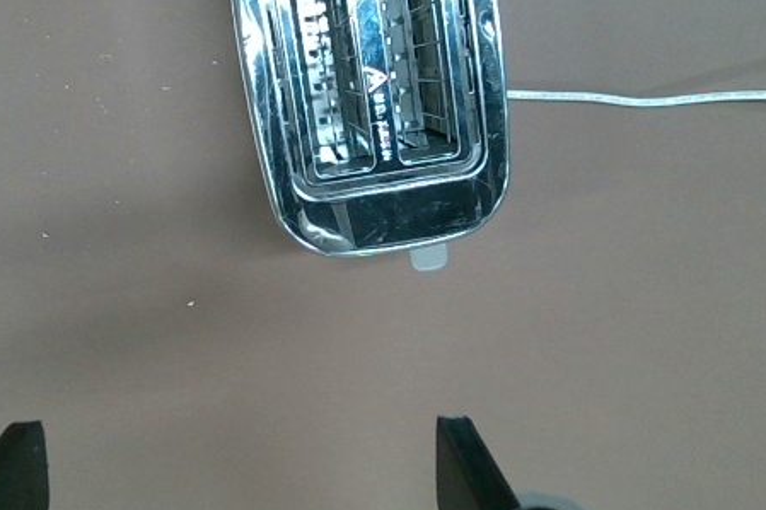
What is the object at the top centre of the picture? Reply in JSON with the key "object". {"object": "toaster"}
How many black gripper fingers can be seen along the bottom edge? Two fingers
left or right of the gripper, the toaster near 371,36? right
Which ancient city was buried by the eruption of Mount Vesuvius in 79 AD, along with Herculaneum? Pompeii was buried by the eruption.
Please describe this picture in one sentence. A shiny metallic toaster with a pale cord sits on a plain brownish surface, seen from above with dark gripper fingers at the bottom edge.
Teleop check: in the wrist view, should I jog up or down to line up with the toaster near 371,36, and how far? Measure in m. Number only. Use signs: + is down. -0.123
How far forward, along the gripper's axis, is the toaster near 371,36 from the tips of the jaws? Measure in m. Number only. 0.238
